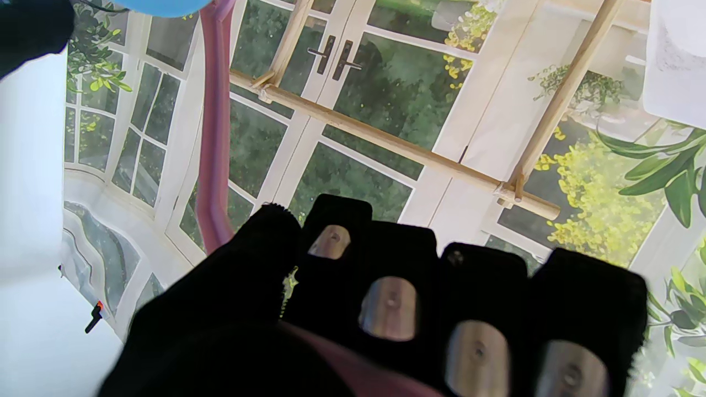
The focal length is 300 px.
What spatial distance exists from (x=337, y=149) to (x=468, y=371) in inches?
20.70

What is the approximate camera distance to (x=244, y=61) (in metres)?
0.689

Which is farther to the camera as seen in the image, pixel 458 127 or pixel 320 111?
pixel 458 127

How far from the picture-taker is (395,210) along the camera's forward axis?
51.5 centimetres

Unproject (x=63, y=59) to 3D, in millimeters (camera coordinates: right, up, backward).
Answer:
(-823, 387, -815)

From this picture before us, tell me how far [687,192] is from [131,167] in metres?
1.150

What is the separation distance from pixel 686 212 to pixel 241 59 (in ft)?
2.732

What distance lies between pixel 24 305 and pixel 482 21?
156.8 centimetres

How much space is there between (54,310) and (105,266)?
454 mm

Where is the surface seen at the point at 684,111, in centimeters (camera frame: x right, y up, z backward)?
(41.1, 11.3, -37.3)

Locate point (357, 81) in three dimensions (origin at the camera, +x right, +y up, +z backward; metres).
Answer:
(-0.006, 0.220, -0.561)

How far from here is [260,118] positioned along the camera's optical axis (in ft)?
2.210

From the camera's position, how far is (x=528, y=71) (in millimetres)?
436

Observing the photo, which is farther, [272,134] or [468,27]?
[272,134]

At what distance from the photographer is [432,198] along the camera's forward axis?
1.607 feet

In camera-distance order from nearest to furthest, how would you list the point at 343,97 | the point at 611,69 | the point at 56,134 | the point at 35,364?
the point at 611,69
the point at 343,97
the point at 56,134
the point at 35,364

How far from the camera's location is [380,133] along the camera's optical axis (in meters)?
0.316

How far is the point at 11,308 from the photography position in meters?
0.978

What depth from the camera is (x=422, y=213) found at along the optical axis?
0.496 meters

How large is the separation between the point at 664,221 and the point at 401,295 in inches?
19.16

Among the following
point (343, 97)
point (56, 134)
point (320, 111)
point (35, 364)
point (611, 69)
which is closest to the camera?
point (320, 111)

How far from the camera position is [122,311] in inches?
33.20

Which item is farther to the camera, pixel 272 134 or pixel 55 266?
pixel 55 266
